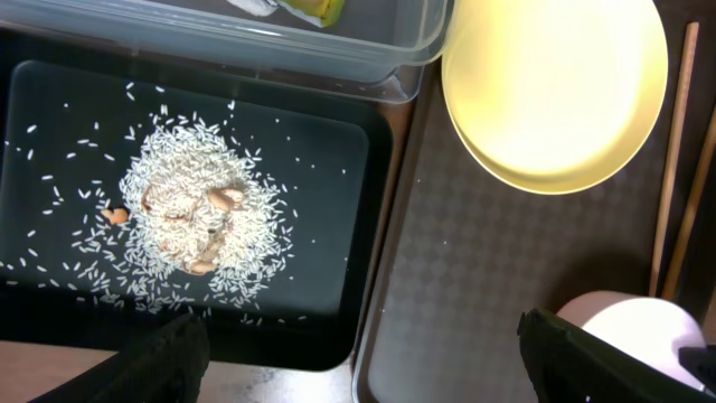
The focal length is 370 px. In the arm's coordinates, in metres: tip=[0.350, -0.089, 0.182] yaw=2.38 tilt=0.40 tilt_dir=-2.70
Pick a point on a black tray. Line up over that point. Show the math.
Black tray: at (56, 73)
Where the gripper would land: (321, 225)
Gap right in the image ≈ -0.181 m
Gap up in the image ≈ 0.106 m
Image right, in the arm's axes = (cos(yaw), sin(yaw)) = (cos(2.38), sin(2.38)) = (-0.724, 0.690)
Image up, in the arm's axes = (-sin(yaw), cos(yaw)) = (-0.690, -0.724)
Move = gap right × image right + gap up × image up = -0.181 × (-0.724, 0.690) + 0.106 × (-0.690, -0.724) = (0.058, -0.202) m
New position = tip + move = (0.350, -0.089) + (0.058, -0.202) = (0.408, -0.291) m
Length of the move = √(0.058² + (-0.202)²) = 0.210 m
Lined up to begin with (within 0.02 m)? 0.210 ≥ 0.02, so no
